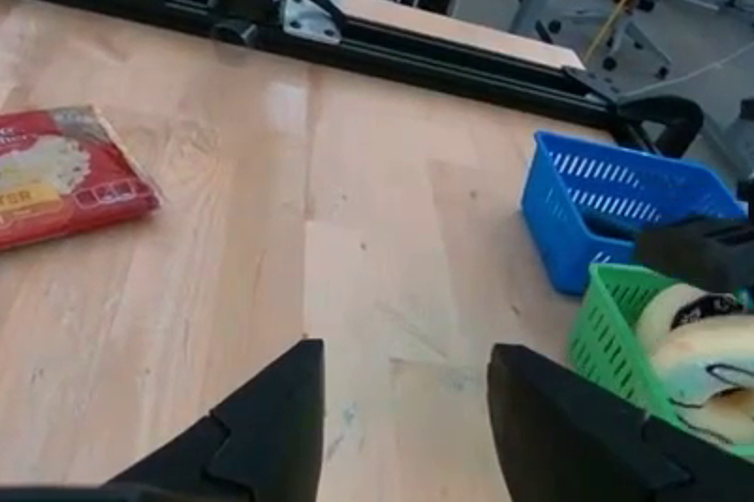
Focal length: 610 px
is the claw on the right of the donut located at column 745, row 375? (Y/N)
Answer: N
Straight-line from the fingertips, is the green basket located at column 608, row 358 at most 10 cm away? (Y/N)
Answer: N
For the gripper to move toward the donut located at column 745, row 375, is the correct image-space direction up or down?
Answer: down
